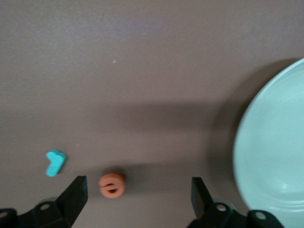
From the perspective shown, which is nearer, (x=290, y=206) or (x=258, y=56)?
(x=258, y=56)

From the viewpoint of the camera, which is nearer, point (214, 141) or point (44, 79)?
point (44, 79)

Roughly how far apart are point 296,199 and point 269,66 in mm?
163

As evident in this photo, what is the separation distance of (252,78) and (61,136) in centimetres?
20.8

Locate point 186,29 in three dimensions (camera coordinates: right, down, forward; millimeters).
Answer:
(33, -83, 177)

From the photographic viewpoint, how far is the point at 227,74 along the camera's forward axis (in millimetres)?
189

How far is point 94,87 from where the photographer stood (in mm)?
181

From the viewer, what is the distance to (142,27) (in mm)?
174

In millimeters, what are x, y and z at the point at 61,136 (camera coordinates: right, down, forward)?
(-95, 23, 188)

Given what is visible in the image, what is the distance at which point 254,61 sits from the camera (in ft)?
0.62

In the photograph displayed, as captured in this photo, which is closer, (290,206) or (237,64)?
(237,64)

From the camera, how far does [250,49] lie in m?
0.19

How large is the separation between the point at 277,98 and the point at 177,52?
0.12 meters

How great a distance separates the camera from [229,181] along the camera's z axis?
21.3 cm

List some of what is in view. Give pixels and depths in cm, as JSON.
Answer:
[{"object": "green plate", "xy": [271, 157], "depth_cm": 20.8}]

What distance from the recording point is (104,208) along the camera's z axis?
0.683 feet

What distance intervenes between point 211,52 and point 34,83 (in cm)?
17.6

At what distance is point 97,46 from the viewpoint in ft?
0.57
